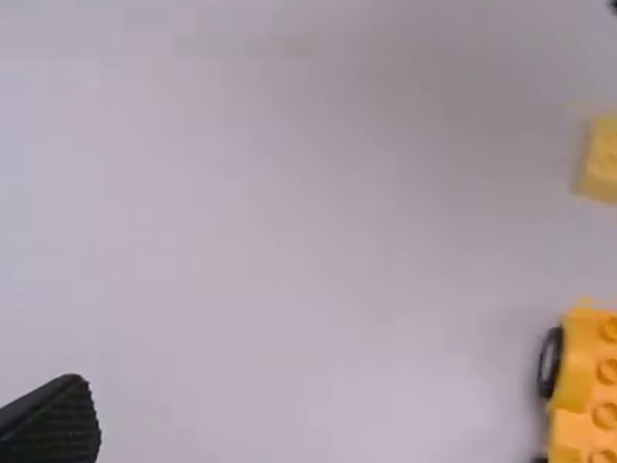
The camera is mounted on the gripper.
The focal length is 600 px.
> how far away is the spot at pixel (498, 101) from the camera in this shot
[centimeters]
30.2 centimeters.
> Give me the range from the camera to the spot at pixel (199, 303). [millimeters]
265 millimeters.
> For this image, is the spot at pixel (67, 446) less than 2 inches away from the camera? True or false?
False.
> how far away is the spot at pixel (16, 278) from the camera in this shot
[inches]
11.0 inches.
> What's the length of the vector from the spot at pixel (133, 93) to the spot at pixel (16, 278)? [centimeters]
11.0 centimeters.
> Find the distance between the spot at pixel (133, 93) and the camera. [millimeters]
327 millimeters.
